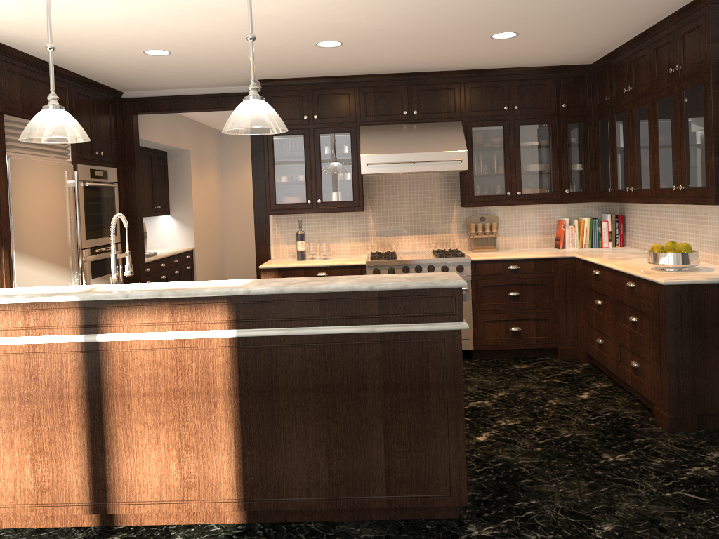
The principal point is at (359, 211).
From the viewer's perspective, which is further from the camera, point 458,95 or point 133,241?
point 133,241

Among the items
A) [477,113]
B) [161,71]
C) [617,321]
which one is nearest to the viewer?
[617,321]

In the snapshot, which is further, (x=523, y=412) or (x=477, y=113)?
(x=477, y=113)

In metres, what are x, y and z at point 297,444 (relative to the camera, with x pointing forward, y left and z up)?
(2.75, 0.28, -1.04)

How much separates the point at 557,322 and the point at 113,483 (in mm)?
3846

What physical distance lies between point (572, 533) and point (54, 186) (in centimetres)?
417

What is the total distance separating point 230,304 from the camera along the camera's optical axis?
2741 millimetres

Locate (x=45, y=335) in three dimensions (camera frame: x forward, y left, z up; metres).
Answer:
(2.77, 1.40, -0.56)

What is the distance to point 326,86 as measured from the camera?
571 cm

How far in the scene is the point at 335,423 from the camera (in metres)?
2.75

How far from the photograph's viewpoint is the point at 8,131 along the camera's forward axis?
423cm

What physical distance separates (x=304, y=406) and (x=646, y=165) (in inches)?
127

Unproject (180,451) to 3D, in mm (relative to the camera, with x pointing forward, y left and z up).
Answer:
(2772, 802, -1077)

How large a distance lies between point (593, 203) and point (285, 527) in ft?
14.2

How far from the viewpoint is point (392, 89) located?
568cm

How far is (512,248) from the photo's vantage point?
19.6ft

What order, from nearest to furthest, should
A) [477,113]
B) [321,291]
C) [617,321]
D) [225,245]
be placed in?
[321,291] → [617,321] → [477,113] → [225,245]

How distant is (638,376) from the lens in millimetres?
4153

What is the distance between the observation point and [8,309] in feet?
9.09

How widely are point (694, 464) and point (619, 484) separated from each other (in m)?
0.50

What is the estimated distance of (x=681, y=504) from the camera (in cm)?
285

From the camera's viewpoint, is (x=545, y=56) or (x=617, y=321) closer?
(x=617, y=321)

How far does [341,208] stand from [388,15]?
7.41 feet
